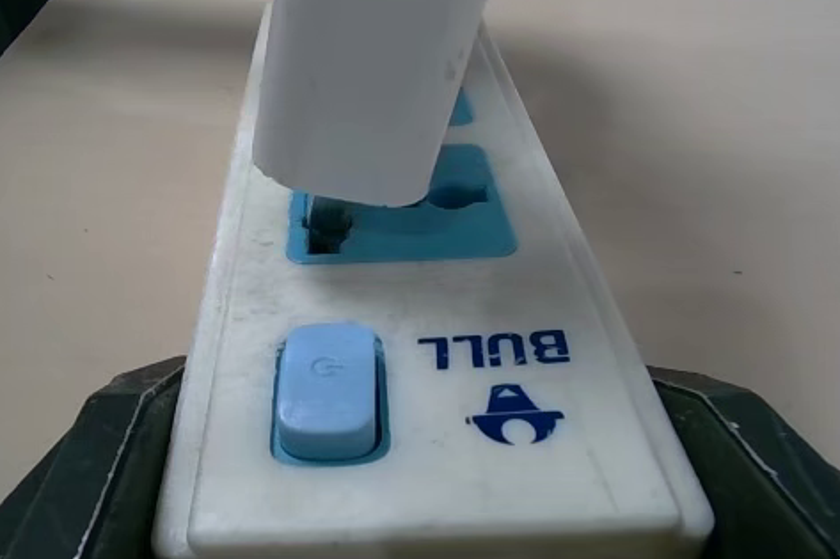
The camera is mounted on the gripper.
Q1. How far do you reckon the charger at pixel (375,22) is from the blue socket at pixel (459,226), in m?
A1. 0.034 metres

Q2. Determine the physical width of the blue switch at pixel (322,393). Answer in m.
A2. 0.012 metres

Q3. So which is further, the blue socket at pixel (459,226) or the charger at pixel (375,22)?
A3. The blue socket

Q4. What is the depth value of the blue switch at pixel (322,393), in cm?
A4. 7.3 centimetres

